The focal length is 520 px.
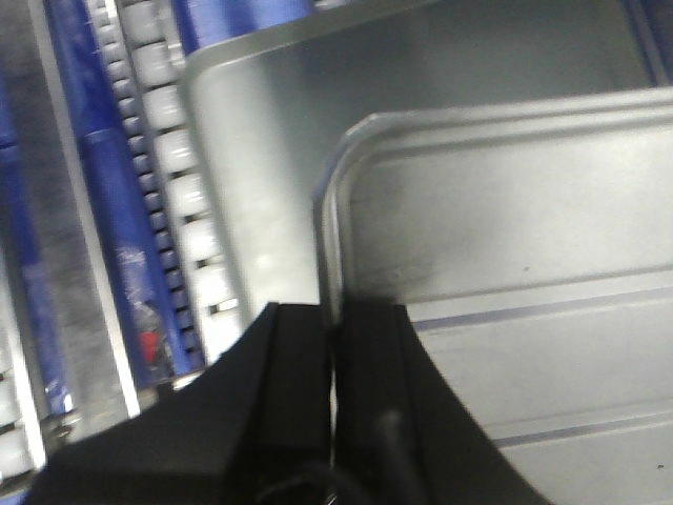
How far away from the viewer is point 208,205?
1.102ft

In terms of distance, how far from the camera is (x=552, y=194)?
12.6 cm

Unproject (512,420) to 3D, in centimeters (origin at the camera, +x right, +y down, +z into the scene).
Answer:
(5.3, 5.4, 14.8)

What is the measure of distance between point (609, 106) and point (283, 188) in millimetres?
243

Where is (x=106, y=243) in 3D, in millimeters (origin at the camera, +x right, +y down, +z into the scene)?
(-129, 8, 309)

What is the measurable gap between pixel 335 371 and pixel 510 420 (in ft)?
0.256

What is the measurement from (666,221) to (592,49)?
27.0cm

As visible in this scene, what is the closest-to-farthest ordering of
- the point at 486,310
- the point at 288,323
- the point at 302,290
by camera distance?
the point at 288,323, the point at 486,310, the point at 302,290

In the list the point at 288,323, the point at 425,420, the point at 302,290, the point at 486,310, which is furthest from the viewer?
the point at 302,290

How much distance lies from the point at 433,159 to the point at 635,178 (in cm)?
5.3

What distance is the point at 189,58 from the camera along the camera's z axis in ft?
1.143

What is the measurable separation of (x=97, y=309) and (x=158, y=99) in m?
0.142

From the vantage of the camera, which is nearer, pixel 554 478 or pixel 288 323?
pixel 288 323

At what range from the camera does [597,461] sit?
156 millimetres

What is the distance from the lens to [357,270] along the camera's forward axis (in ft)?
0.392

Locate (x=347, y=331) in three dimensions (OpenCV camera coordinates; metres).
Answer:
(0.005, 0.020, 0.102)

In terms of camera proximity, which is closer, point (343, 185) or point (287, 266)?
point (343, 185)

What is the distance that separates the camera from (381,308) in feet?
0.361

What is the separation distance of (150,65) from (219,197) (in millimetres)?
101

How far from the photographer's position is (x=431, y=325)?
0.134 meters

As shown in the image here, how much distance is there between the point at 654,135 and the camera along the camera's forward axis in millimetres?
125

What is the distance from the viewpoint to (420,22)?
36.0cm

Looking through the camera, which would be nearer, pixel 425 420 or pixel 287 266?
pixel 425 420
